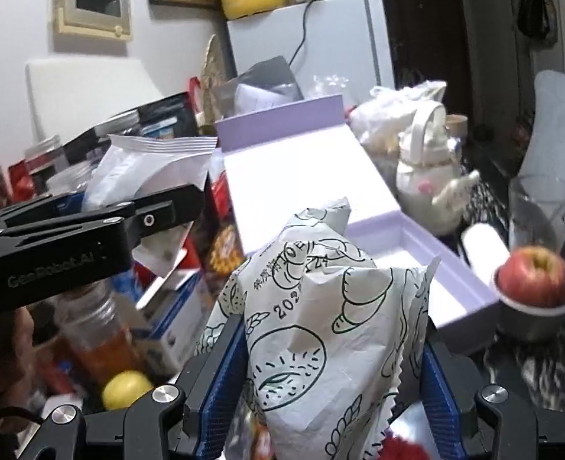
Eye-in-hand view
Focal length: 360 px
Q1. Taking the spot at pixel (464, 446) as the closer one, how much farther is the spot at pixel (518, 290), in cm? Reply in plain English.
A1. Just about 21.6 centimetres.

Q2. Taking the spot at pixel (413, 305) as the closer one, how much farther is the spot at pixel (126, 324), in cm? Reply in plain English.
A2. Just about 26.4 centimetres.

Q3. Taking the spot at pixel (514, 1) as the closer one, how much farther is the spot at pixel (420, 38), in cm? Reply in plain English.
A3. Just about 111.6 centimetres.

